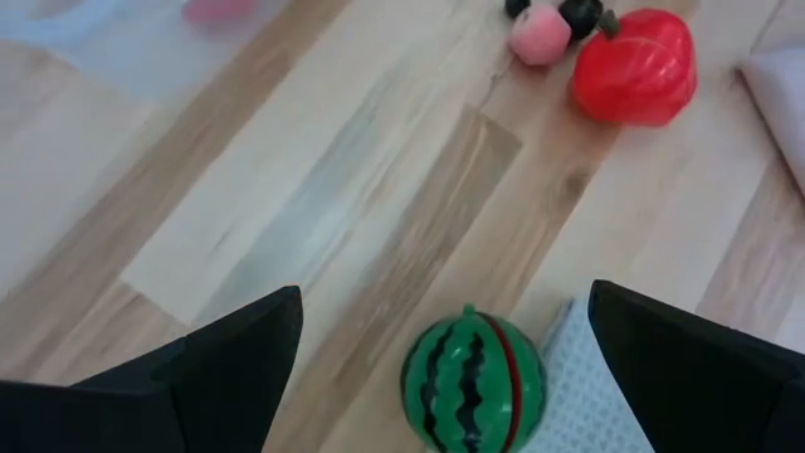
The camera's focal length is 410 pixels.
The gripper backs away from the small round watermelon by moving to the left.
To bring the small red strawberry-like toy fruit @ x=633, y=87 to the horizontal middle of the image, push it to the left.
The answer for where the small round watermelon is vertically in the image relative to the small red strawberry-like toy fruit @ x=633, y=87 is down.
